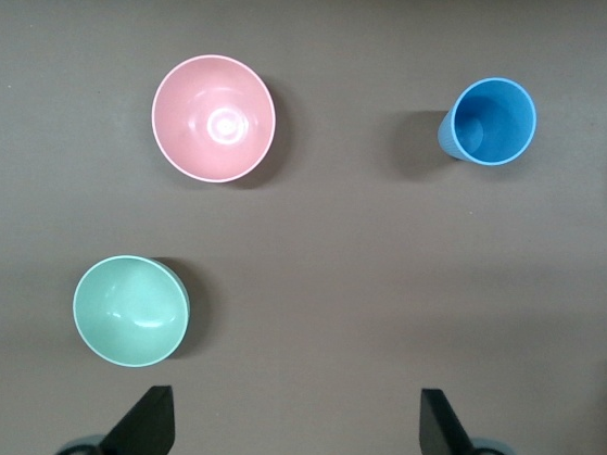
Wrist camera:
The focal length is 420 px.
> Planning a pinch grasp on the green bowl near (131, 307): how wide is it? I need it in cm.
roughly 13.2 centimetres
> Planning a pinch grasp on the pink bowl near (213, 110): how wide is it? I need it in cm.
roughly 13.5 centimetres
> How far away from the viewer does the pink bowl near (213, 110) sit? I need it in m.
roughly 0.492 metres
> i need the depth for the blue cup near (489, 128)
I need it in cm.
roughly 48.8 centimetres
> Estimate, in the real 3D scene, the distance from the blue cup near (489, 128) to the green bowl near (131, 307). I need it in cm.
roughly 49.2 centimetres
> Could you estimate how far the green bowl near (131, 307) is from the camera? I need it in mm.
roughly 536 millimetres
